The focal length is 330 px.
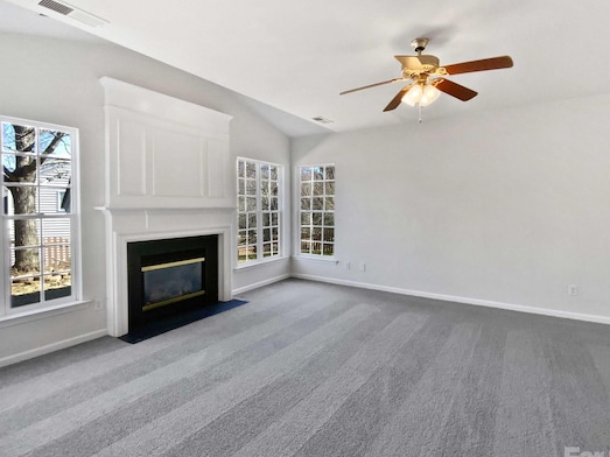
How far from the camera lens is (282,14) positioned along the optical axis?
8.07ft

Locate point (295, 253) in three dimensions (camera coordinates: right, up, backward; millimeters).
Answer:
(-183, -515, -6726)

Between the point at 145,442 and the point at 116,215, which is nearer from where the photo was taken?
the point at 145,442

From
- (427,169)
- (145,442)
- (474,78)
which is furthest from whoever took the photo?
(427,169)

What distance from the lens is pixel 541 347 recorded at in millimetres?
3325

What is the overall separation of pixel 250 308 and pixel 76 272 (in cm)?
213

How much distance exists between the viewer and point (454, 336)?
12.0 feet

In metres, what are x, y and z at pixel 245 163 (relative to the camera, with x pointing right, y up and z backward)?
(-1.01, 1.11, -5.70)

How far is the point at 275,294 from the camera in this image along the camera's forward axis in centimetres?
545

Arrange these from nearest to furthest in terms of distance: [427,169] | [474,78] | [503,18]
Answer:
[503,18] < [474,78] < [427,169]

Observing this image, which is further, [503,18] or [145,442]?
[503,18]

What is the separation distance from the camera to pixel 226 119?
16.2 ft

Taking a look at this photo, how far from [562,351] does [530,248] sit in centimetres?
162

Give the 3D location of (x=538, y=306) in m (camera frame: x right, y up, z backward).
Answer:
(3.19, -1.06, -4.42)

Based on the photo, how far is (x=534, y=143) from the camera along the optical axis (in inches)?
172

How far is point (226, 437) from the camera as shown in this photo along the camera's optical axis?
2.09 metres

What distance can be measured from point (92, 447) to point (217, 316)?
7.86ft

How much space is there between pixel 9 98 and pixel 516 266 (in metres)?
6.07

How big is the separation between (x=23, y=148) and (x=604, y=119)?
6.41 metres

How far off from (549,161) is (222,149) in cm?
449

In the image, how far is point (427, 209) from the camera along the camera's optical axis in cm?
521

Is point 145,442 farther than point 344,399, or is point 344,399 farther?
point 344,399

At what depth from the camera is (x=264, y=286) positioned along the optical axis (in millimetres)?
5983
